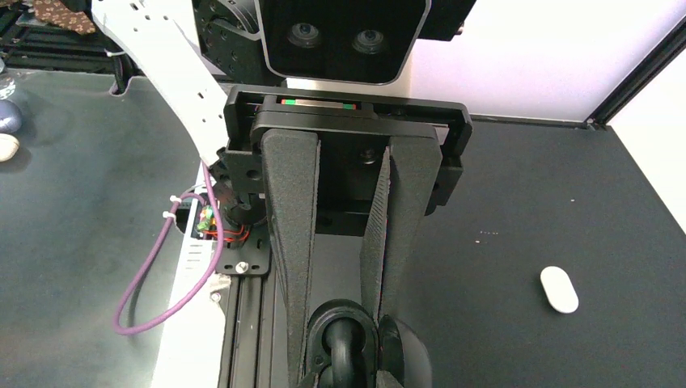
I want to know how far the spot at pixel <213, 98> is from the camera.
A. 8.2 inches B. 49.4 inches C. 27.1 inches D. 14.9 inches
D. 14.9 inches
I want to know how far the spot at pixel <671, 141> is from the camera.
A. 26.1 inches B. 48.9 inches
A. 26.1 inches
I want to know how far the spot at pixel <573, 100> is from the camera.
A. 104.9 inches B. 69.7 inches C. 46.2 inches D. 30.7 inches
D. 30.7 inches
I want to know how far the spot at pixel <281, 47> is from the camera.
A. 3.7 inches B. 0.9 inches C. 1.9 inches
A. 3.7 inches
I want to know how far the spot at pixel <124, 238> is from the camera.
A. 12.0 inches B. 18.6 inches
B. 18.6 inches
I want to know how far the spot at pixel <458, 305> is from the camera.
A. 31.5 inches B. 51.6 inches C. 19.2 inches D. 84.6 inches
C. 19.2 inches
